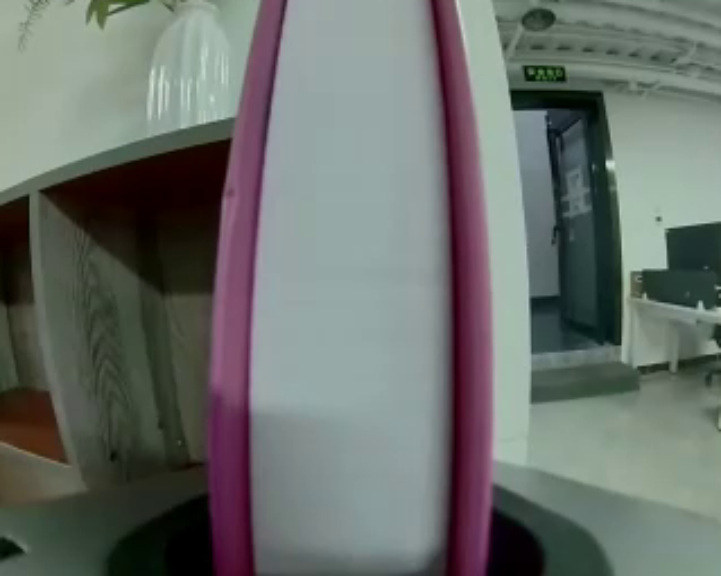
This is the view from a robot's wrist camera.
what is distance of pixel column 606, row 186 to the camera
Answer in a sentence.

Pixel column 606, row 186 appears at a camera distance of 2435 millimetres.

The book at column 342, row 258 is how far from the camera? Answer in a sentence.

Judging by eye, the book at column 342, row 258 is 61 millimetres from the camera.

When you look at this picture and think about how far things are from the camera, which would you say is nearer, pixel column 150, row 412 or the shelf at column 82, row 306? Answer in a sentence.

Checking pixel column 150, row 412 against the shelf at column 82, row 306, the one with less depth is the shelf at column 82, row 306.

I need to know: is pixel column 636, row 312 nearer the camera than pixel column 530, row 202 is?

yes

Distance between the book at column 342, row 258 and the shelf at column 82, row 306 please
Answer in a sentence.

Taking depth into account, the book at column 342, row 258 and the shelf at column 82, row 306 are 259 millimetres apart.

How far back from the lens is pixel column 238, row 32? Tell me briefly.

Pixel column 238, row 32 is at a depth of 283 millimetres.

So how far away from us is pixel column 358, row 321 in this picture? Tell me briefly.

Pixel column 358, row 321 is at a depth of 60 millimetres.

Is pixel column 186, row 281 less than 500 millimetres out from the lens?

yes

